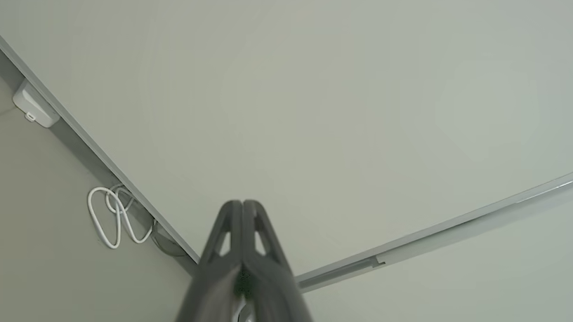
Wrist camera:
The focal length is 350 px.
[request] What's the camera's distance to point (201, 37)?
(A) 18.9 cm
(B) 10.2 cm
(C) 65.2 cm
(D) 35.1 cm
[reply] (C)
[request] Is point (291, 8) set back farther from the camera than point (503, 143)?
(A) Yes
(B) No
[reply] (B)
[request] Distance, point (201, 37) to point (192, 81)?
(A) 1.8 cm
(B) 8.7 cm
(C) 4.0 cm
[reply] (B)
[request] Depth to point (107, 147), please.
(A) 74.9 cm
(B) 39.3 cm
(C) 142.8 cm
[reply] (A)
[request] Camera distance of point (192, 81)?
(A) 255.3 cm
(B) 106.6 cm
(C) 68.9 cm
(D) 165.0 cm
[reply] (C)
